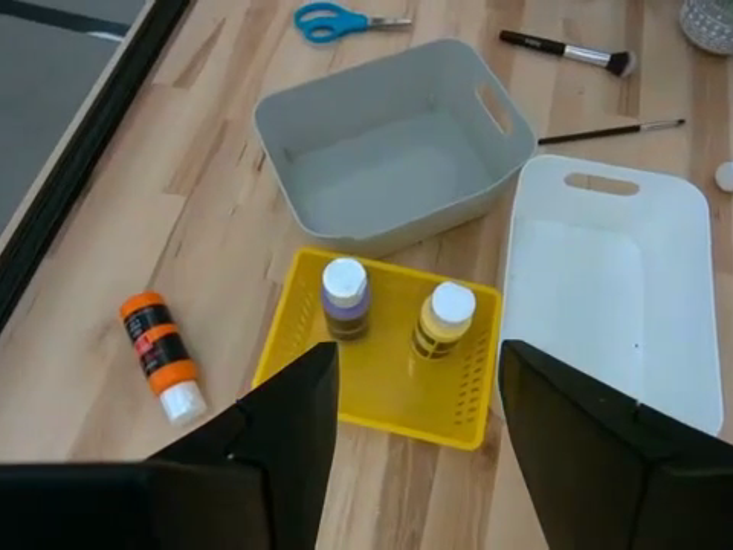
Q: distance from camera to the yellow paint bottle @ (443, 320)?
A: 11.8 in
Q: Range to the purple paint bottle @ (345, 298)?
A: 12.0 in
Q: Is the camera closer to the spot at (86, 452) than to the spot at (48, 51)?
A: Yes
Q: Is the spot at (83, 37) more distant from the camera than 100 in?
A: No
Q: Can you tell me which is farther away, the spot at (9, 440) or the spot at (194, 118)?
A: The spot at (194, 118)
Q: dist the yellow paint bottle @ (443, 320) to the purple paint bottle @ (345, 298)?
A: 2.4 in
